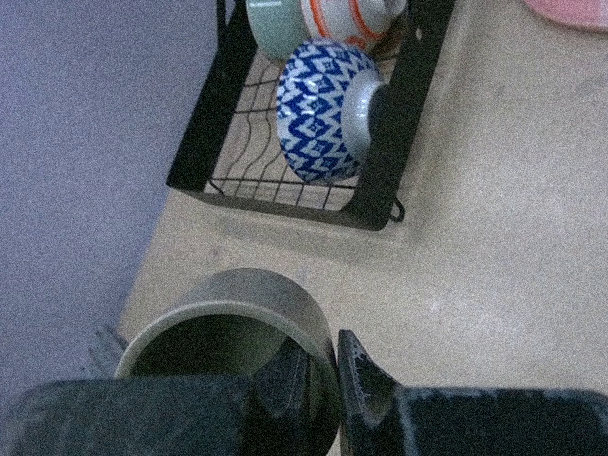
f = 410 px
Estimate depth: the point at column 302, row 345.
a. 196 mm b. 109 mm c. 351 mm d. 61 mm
b.

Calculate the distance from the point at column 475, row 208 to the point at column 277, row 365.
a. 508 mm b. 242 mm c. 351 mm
b.

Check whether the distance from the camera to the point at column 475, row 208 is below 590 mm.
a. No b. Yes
b.

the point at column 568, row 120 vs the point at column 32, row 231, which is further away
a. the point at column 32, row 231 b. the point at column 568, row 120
a.

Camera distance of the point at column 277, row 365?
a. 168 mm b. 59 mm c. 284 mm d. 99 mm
d.

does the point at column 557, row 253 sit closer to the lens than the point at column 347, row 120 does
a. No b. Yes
b.

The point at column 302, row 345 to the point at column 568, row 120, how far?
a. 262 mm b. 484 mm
a.

